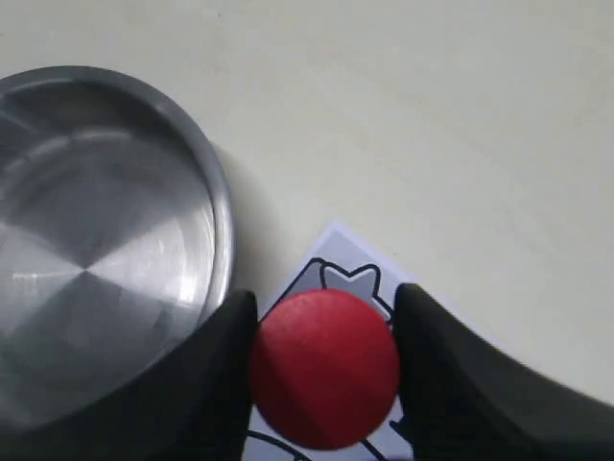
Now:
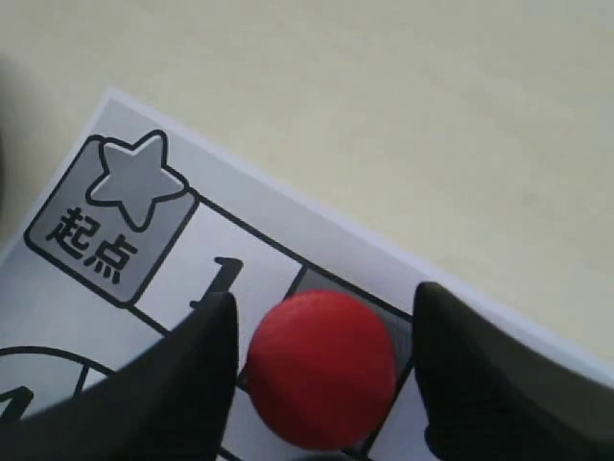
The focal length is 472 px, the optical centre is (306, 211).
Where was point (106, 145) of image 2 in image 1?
[326, 268]
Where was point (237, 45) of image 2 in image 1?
[447, 201]
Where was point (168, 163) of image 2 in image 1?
[379, 294]
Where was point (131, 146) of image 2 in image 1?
[349, 273]
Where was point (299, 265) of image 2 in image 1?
hidden
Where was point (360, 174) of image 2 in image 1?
[551, 339]
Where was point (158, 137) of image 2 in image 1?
[372, 271]
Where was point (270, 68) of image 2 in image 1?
[474, 227]
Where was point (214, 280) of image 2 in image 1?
hidden
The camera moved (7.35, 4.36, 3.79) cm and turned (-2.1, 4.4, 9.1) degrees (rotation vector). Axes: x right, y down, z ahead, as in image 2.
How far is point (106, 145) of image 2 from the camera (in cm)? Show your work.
Same point in image 1: (326, 268)
Lens distortion: small
Corrected for the turn = (326, 268) rotated by (2.1, -4.4, -9.1) degrees = (297, 250)
Shift in x = 297 - 106 = 191 px
Pixels from centre = 297 - 306 = -9 px
Depth = (focal length * move right - pixels from centre * move ahead) / shift = (472 * 7.35 - (-9) * 3.79) / 191 = (3469.2 - (-34.11)) / 191 = 3503.31 / 191 = 18.3 cm
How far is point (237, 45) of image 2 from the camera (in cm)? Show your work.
Same point in image 1: (447, 201)
Lens distortion: small
Corrected for the turn = (447, 201) rotated by (2.1, -4.4, -9.1) degrees = (404, 165)
Shift in x = 404 - 237 = 167 px
Pixels from centre = 404 - 306 = 98 px
Depth = (focal length * move right - pixels from centre * move ahead) / shift = (472 * 7.35 - 98 * 3.79) / 167 = (3469.2 - 371.42) / 167 = 3097.78 / 167 = 18.5 cm
